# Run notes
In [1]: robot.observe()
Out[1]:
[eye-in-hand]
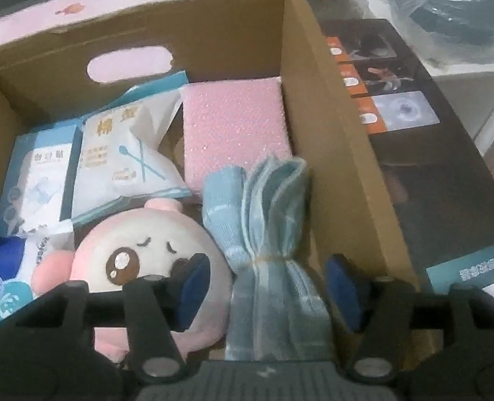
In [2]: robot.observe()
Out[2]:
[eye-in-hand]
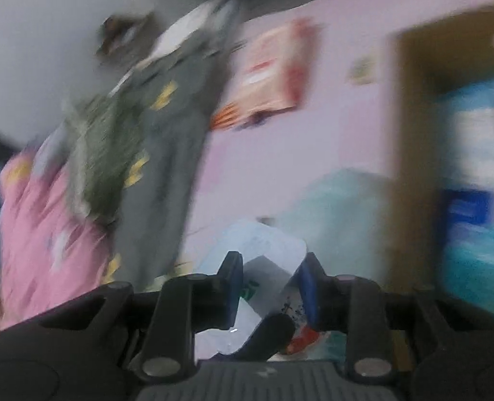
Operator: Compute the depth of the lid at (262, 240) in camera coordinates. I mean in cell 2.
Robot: About 0.139 meters from the camera.
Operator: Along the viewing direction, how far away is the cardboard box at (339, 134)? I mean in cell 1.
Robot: 0.162 meters.
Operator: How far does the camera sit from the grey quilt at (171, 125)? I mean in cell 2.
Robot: Its depth is about 0.678 meters.
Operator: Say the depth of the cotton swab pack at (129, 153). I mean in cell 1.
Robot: The camera is 0.249 meters from the cotton swab pack at (129, 153).
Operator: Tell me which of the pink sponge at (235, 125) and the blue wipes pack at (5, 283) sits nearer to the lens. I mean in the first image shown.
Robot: Going with the blue wipes pack.
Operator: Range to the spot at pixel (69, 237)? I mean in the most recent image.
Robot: The camera is 0.741 meters from the spot at pixel (69, 237).
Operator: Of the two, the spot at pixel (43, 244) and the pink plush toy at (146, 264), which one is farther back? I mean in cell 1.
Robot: The spot at pixel (43, 244), I'd say.
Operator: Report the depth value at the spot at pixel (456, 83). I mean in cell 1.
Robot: 0.521 meters.
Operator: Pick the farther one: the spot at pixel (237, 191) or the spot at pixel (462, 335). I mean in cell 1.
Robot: The spot at pixel (237, 191) is further away.
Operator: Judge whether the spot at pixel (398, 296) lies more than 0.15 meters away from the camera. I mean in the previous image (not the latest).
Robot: no
